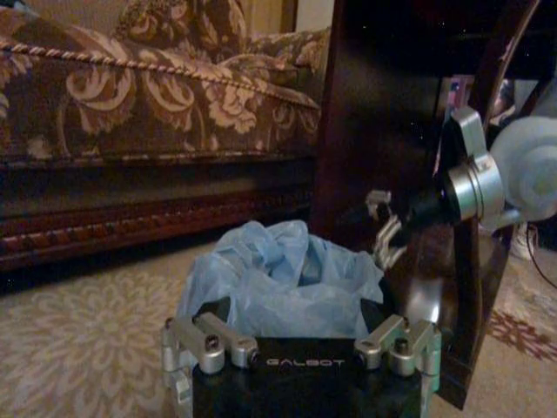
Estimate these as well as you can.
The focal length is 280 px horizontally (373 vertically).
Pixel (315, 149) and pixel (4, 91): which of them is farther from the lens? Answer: pixel (315, 149)
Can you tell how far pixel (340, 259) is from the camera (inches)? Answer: 15.2
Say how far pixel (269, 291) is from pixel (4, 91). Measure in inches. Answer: 22.6
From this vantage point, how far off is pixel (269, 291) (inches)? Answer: 9.6
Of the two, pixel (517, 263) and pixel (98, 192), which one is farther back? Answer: pixel (517, 263)
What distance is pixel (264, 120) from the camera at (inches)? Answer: 38.5
